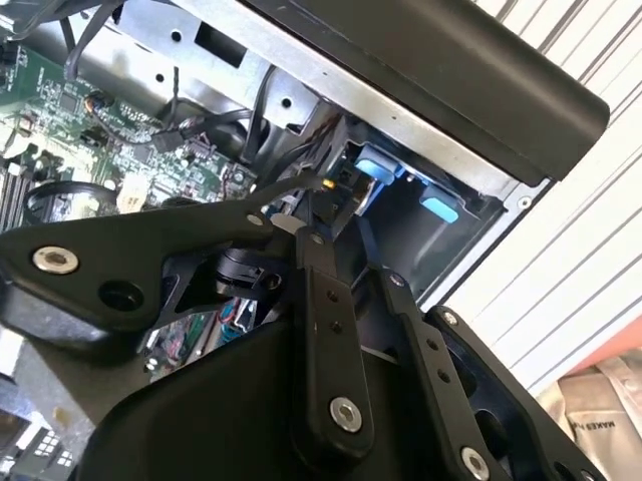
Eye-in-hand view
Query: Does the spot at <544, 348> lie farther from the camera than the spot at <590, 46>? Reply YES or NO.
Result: YES
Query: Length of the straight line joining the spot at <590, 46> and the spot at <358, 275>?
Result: roughly 10.7 in
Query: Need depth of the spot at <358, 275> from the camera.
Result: roughly 5.1 in
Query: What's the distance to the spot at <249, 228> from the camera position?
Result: roughly 4.1 in
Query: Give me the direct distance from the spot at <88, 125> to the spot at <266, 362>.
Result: roughly 11.4 in
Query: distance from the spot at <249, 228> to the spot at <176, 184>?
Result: roughly 9.1 in
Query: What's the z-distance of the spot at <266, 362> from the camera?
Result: roughly 3.0 in
